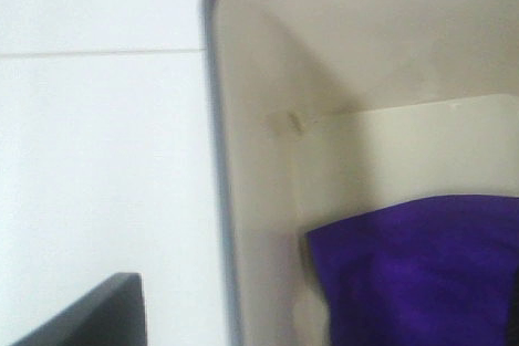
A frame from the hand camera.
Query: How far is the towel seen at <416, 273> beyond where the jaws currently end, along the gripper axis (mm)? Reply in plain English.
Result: I'd say 244 millimetres.
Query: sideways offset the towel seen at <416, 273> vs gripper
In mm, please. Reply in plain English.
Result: From here, 73 millimetres to the right.
